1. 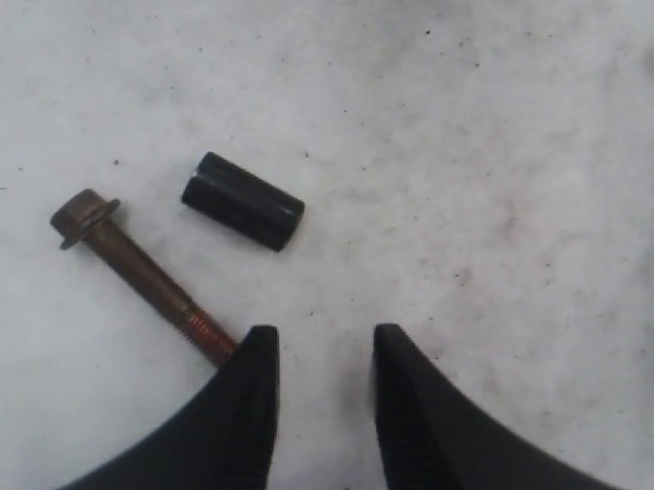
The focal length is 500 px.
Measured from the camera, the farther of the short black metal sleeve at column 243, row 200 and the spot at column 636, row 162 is the spot at column 636, row 162.
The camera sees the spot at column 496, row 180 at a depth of 174 mm.
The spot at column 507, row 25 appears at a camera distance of 171 mm.
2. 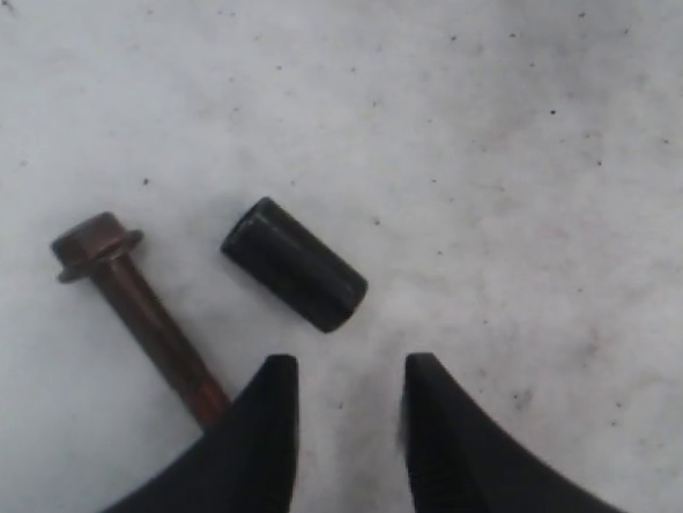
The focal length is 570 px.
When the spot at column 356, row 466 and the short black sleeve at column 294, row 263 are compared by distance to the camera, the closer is the short black sleeve at column 294, row 263.
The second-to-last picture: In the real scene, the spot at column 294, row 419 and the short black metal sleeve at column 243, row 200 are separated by 76 mm, point to point.
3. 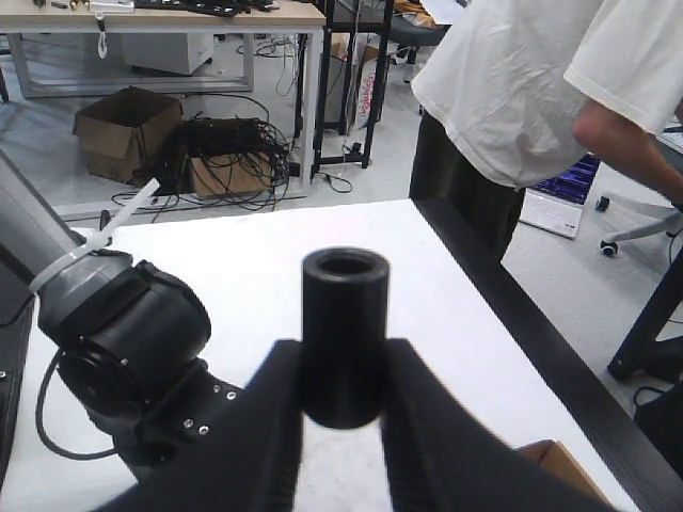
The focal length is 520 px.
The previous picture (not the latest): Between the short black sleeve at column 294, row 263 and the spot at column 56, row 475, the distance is 85 mm.
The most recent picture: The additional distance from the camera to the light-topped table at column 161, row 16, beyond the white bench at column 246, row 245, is 808 mm.
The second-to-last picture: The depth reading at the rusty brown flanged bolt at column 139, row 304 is 136 mm.
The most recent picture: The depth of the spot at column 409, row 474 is 87 mm.
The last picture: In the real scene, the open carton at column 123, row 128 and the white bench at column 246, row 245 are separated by 1424 mm, point to point.
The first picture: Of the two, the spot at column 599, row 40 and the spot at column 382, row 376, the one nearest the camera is the spot at column 382, row 376.
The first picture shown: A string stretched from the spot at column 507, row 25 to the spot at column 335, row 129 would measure 69 mm.
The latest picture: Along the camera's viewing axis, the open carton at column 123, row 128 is 1982 mm out.
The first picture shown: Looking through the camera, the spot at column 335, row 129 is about 163 mm away.
